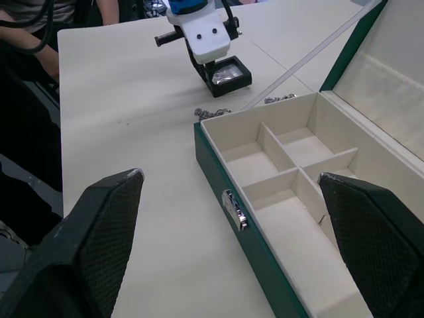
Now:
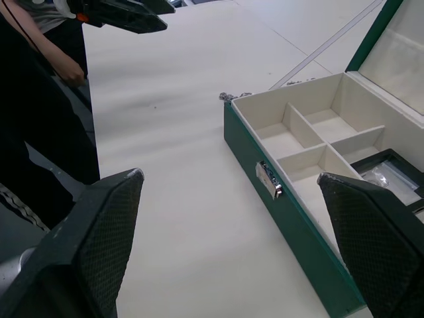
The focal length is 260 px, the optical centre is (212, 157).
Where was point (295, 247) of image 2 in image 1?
[262, 281]
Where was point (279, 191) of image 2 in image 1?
[244, 224]
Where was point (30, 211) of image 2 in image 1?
[4, 224]
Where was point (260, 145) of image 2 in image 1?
[227, 172]
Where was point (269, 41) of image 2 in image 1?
[249, 54]
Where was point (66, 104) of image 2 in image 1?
[44, 113]
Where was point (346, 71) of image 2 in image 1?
[321, 90]
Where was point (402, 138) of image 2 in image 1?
[374, 162]
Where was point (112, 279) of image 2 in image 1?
on the gripper
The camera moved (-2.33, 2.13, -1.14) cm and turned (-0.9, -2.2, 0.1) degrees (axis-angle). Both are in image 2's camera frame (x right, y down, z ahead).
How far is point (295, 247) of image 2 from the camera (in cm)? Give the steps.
Same point in image 1: (262, 281)
Lens distortion: small
Without the rotation = (262, 281) rotated by (0.9, 2.2, -0.1) degrees = (272, 277)
Parallax in y = 277 − 247 = 30 px
Pixels from centre = 277 − 157 = 120 px
Depth = (focal length × move down − pixels from centre × move ahead) ÷ parallax = (260 × 2.13 − 120 × (-1.14)) ÷ 30 = (553.8 − (-136.8)) ÷ 30 = 690.6 ÷ 30 = 23.0 cm
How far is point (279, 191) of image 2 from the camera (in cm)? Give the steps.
Same point in image 1: (244, 224)
Lens distortion: small
Without the rotation = (244, 224) rotated by (0.9, 2.2, -0.1) degrees = (254, 220)
Parallax in y = 220 − 191 = 29 px
Pixels from centre = 220 − 157 = 63 px
Depth = (focal length × move down − pixels from centre × move ahead) ÷ parallax = (260 × 2.13 − 63 × (-1.14)) ÷ 29 = (553.8 − (-71.82)) ÷ 29 = 625.62 ÷ 29 = 21.6 cm
